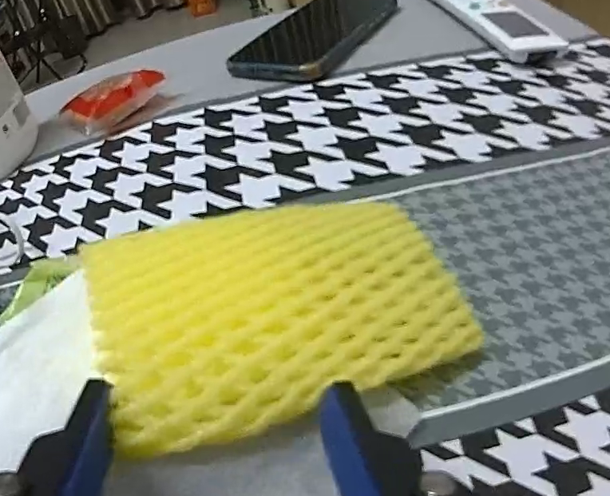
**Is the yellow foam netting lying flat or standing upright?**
The yellow foam netting is lying flat.

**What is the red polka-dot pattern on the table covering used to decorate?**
The table covering does not have a red polka-dot pattern; it has a black and white houndstooth pattern.

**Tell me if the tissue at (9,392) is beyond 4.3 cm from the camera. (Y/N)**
Y.

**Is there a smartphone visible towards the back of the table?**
Yes, there is.

